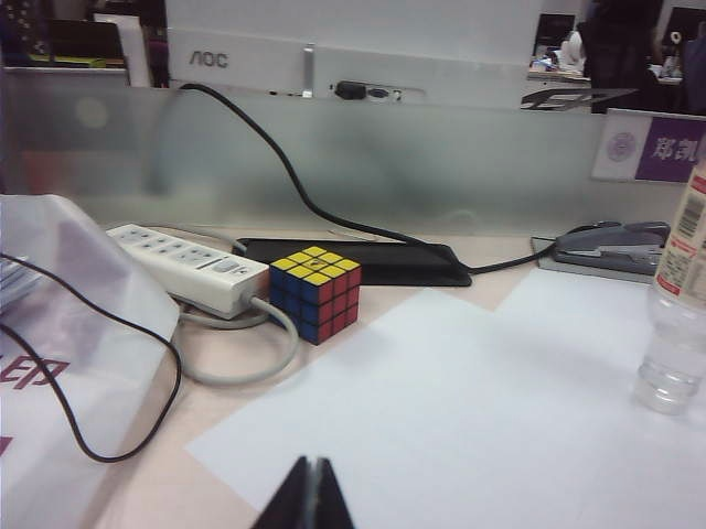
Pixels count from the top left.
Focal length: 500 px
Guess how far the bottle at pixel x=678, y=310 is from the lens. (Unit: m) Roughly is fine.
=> 0.33 m or so.
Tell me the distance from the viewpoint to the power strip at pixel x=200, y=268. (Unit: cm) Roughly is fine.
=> It's roughly 44 cm from the lens.
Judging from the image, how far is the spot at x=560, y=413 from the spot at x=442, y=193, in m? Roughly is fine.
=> Straight line: 0.35 m.
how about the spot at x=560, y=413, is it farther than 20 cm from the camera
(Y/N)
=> Y
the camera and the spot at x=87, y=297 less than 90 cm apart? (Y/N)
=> Y
